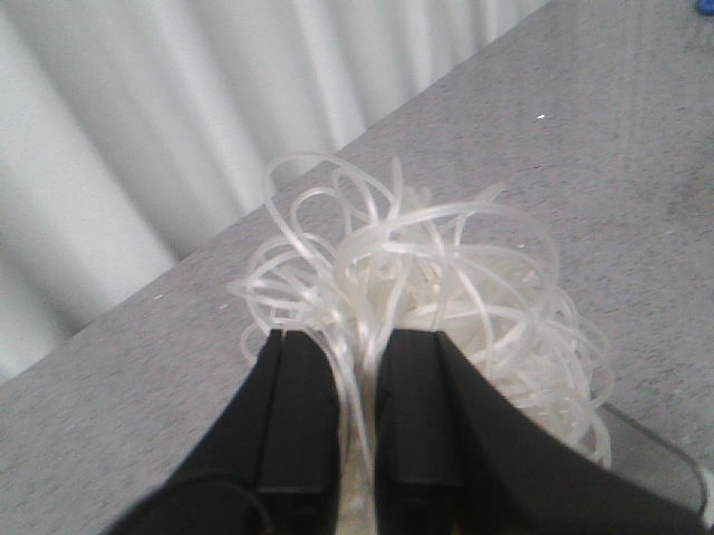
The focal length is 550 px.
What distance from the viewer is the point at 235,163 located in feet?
1.85

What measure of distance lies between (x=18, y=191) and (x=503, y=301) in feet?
1.49

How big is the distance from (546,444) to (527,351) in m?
0.08

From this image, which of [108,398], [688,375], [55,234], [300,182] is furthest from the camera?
[300,182]

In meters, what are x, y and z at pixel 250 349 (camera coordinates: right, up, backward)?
(-0.088, -0.087, -0.448)

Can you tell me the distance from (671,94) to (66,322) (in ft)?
2.08

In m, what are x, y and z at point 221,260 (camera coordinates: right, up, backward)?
(-0.136, -0.017, -0.548)

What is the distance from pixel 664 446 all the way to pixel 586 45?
1.715ft

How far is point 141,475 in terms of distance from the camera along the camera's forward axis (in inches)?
15.42

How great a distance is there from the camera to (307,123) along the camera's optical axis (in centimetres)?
60.8

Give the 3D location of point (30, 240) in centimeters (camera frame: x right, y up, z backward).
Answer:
(-29.4, 0.2, -49.6)

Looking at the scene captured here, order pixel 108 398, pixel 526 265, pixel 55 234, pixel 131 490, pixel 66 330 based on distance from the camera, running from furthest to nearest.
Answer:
pixel 66 330 → pixel 55 234 → pixel 108 398 → pixel 131 490 → pixel 526 265

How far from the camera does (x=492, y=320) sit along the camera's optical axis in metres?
0.15

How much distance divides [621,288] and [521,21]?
486 mm

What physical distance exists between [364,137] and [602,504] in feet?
1.98

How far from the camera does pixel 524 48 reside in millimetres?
693

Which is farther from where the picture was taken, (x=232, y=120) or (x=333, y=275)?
(x=232, y=120)

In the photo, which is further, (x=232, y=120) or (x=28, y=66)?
(x=232, y=120)

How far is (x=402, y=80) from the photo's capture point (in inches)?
26.35

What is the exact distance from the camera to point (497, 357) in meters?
0.15

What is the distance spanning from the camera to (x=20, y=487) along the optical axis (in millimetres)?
412

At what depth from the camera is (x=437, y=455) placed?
8.0 cm

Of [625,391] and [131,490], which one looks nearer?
[625,391]
